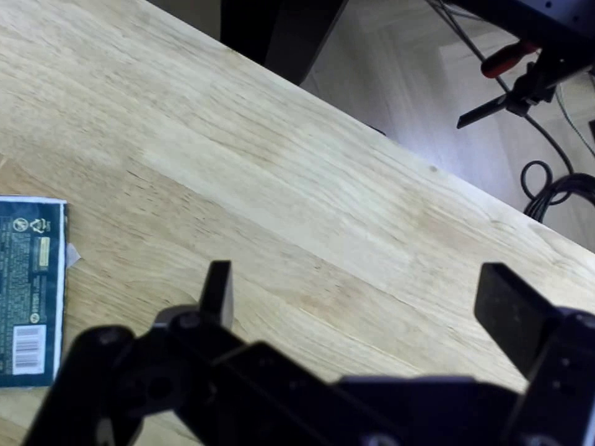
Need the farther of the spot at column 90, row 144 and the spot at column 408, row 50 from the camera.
The spot at column 408, row 50.
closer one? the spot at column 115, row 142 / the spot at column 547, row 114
The spot at column 115, row 142.
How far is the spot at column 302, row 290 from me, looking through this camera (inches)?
Approximately 17.3 inches.
